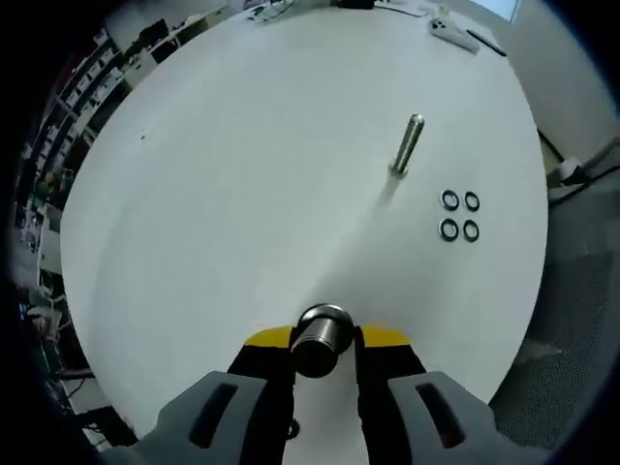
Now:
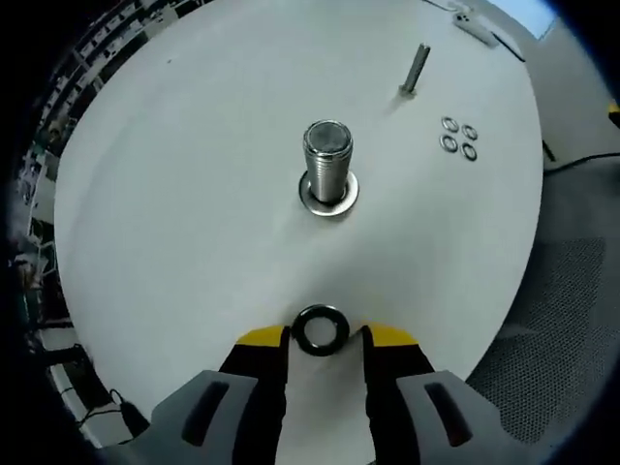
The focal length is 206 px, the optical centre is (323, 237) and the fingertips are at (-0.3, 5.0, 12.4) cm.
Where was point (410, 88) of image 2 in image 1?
[401, 167]
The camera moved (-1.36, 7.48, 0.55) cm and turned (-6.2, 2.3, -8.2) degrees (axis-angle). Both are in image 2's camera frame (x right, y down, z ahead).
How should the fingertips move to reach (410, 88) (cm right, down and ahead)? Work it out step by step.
In image 1: (401, 167)
Lens distortion: too large to triangulate
Depth ≈ 14.3 cm
Right of the camera ≈ 8.2 cm
Down from the camera ≈ -14.0 cm
From the fingertips = (right, down, depth) - fingertips = (8.2, -14.0, 14.3) - (-0.3, 5.0, 12.4) = (8.5, -19.0, 1.9) cm
Is that point where the fingertips would close? no
